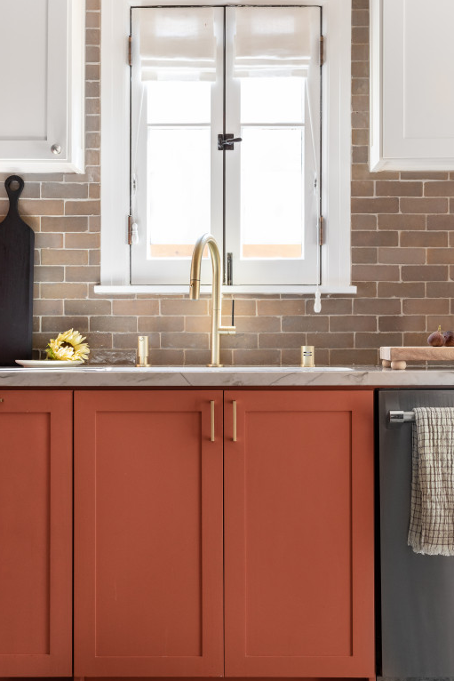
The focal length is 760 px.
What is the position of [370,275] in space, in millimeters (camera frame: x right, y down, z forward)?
(534, -244, 2824)

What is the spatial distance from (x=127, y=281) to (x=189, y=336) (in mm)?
320

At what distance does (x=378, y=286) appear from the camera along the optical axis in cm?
282

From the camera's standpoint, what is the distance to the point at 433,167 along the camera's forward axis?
8.64 feet

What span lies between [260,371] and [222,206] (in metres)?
0.86

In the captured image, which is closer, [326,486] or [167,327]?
[326,486]

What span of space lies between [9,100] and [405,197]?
1.46 metres

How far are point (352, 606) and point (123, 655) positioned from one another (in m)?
0.68

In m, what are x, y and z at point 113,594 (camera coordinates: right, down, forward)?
(-0.33, 0.74, 2.24)

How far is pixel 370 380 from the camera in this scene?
7.29 ft

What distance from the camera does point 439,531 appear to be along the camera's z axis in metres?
2.17

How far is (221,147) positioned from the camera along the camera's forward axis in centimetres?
284

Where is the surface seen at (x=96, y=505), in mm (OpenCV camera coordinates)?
(-382, 482, 2240)

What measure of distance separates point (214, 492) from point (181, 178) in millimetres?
1249

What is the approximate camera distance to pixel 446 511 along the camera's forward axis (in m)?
2.17

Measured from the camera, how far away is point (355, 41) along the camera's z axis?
2.81m

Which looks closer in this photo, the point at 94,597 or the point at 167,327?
the point at 94,597

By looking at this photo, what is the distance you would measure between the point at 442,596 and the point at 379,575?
186mm

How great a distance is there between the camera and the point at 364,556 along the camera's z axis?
223 centimetres

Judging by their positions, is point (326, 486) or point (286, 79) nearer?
point (326, 486)

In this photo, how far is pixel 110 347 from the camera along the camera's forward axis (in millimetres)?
2824
